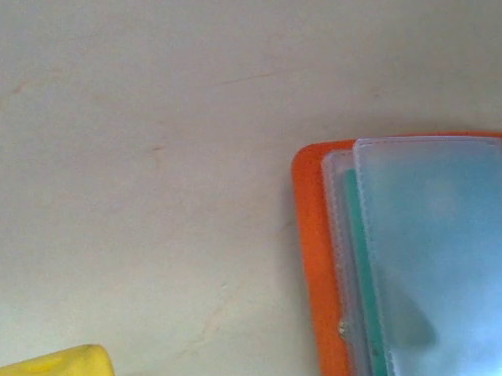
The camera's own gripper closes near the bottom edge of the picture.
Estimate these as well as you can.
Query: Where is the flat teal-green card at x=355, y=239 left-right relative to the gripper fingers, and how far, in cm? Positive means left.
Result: -1.2
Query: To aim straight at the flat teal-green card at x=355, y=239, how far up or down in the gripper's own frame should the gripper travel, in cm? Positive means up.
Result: +2.0
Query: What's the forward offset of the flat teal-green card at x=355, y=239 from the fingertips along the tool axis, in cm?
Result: 2.4
